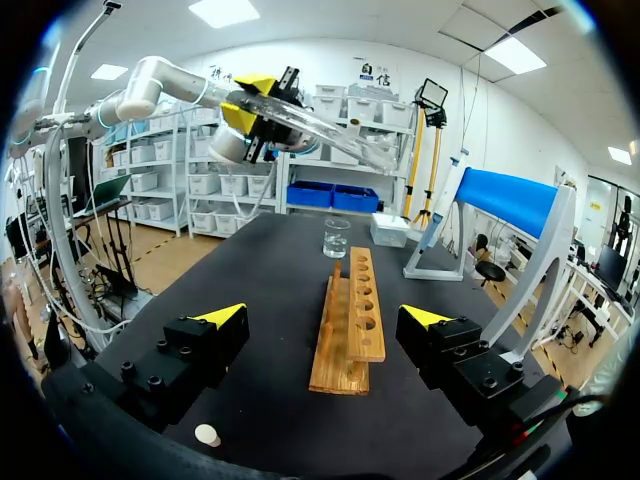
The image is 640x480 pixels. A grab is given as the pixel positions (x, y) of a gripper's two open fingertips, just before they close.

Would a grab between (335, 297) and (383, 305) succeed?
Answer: Yes

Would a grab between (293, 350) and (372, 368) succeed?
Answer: No

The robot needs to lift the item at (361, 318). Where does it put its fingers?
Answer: [[336, 288], [384, 308]]

